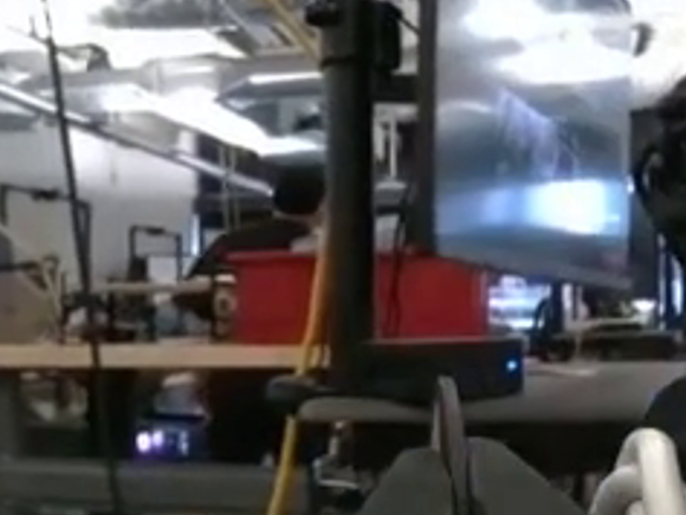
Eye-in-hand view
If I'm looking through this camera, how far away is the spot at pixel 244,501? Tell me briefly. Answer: I'd estimate 2.09 m.
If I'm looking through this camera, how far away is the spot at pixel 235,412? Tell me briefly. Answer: I'd estimate 2.26 m.
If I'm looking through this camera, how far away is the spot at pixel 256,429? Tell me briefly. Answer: I'd estimate 2.25 m.
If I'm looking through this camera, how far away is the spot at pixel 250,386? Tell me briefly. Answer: I'd estimate 2.23 m.
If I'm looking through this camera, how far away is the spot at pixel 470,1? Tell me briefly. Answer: I'd estimate 0.83 m.
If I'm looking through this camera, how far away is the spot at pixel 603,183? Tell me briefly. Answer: I'd estimate 1.21 m.
